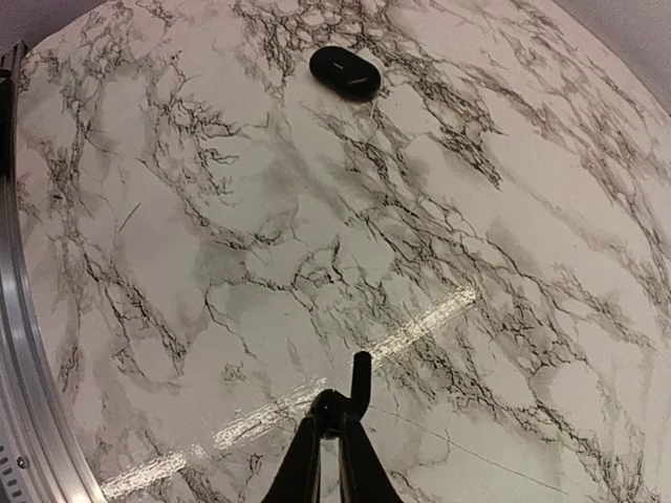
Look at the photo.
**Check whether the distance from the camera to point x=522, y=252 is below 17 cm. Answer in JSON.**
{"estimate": false}

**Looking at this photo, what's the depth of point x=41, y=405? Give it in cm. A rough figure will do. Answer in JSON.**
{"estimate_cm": 21}

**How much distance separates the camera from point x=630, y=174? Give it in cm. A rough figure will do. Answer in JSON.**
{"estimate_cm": 26}

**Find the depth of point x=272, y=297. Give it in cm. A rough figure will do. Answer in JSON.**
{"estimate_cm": 24}

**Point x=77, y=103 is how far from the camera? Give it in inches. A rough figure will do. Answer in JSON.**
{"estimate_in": 12}

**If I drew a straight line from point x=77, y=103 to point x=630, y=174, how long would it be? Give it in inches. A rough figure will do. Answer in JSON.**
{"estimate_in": 23}

